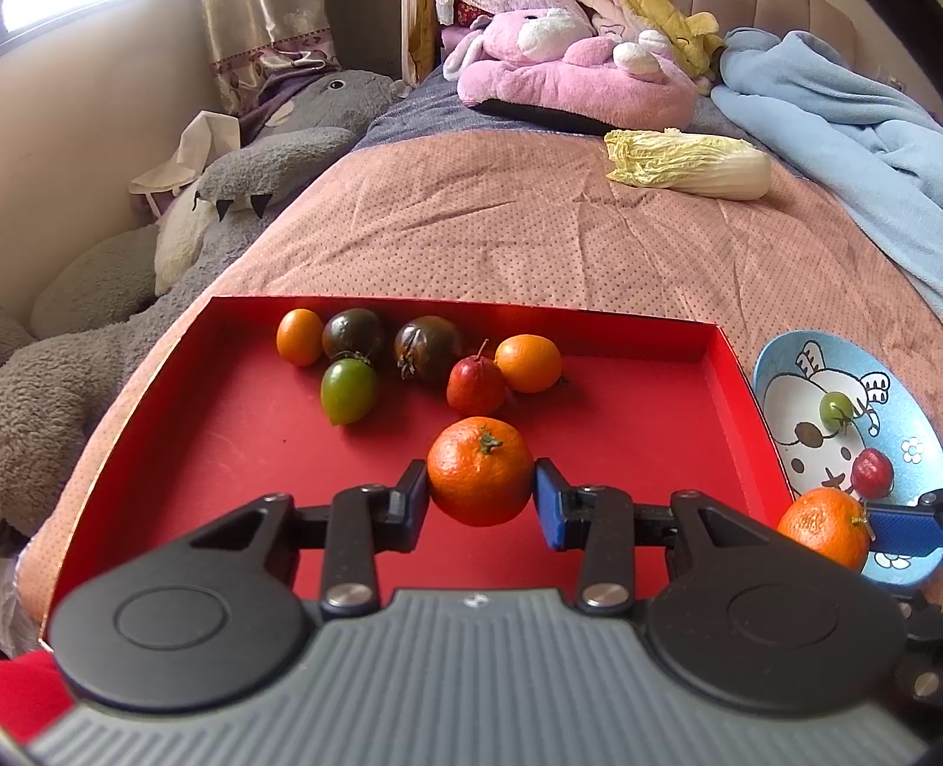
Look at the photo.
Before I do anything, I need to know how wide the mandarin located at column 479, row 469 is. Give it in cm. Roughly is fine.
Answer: 3
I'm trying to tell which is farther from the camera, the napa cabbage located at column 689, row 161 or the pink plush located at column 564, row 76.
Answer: pink plush
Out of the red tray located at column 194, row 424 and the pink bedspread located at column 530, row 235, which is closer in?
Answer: red tray
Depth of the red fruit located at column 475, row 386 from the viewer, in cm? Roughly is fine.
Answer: 21
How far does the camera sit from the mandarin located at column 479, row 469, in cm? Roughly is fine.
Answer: 14
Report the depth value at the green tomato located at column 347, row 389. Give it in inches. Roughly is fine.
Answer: 8
